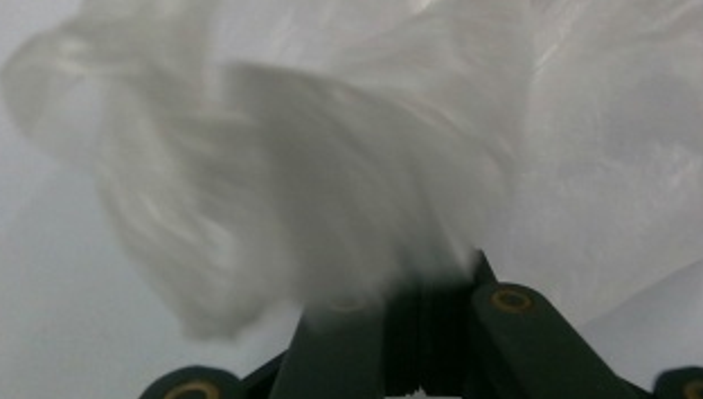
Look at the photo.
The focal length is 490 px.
How far is the spot at pixel (643, 197) from me, looking through this camera (cm)? Roughly is fine.
13
What's the range from the camera to the spot at pixel (582, 172) (cm)? Roughly is fine.
13
The spot at pixel (553, 131) is how far from the camera (cm)? Roughly is fine.
13
